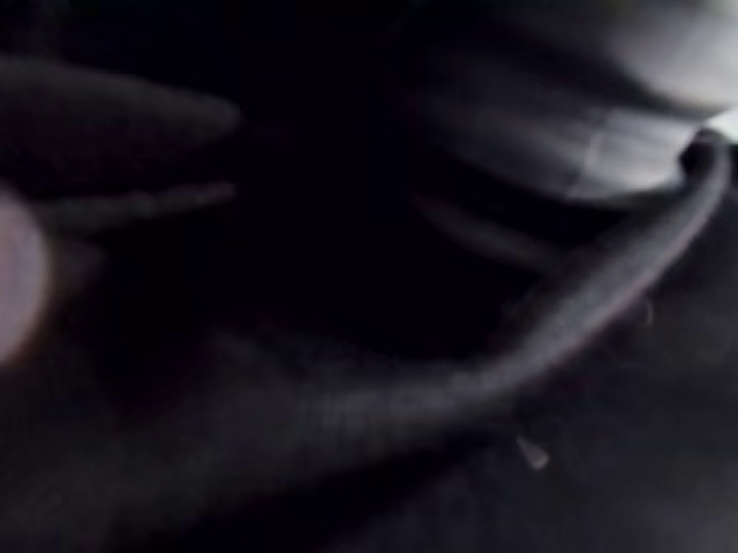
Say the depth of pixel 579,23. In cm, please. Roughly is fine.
It's about 6 cm away.

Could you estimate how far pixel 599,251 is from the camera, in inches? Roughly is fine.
Maybe 3 in.

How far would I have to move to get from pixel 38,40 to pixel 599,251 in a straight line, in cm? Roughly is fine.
It comes to 13 cm.

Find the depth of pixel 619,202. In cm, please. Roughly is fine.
Estimated at 9 cm.

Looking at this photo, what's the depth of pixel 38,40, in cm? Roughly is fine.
About 8 cm from the camera.

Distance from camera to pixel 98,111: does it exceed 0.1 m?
No

